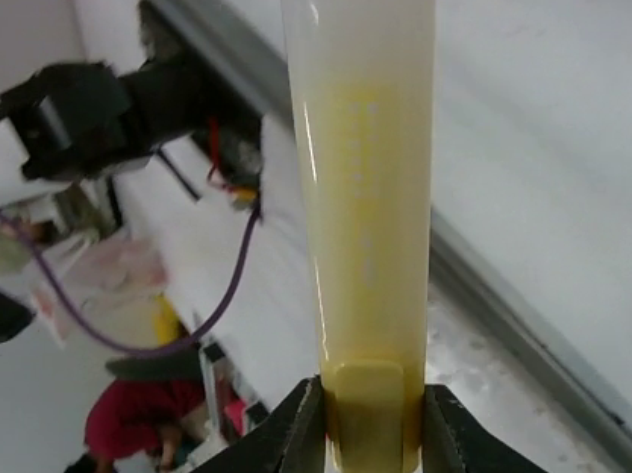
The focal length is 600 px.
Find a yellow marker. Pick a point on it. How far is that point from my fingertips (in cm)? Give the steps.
Where the fingertips would meet: at (373, 389), depth ≈ 14.9 cm
Yellow marker: at (356, 3), depth ≈ 8.3 cm
Forward = object depth - fingertip depth = 8.3 - 14.9 = -6.6 cm
Right of the fingertips ≈ -0.2 cm
Down from the fingertips ≈ -6.3 cm
Straight-line distance = sqrt(forward^2 + right^2 + down^2) = sqrt((-6.6)^2 + (-0.2)^2 + (-6.3)^2) = 9.1 cm
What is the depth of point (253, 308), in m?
0.681
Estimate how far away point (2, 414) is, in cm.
176.8
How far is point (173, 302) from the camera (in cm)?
101.1
